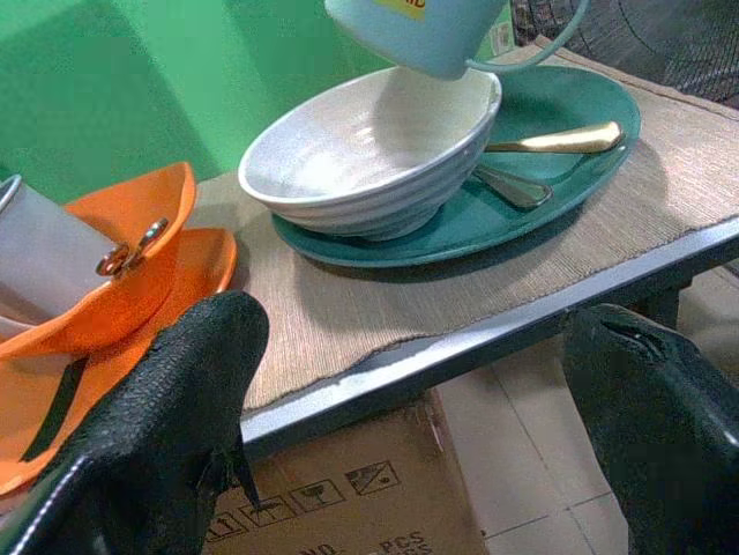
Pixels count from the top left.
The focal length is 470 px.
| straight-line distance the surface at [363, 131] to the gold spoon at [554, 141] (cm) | 12 |
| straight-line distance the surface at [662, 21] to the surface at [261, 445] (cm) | 70 |
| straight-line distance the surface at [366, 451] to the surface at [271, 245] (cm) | 23 |
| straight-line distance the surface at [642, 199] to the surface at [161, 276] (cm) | 27 |
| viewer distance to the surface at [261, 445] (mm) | 222 |
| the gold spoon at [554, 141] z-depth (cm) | 25 |
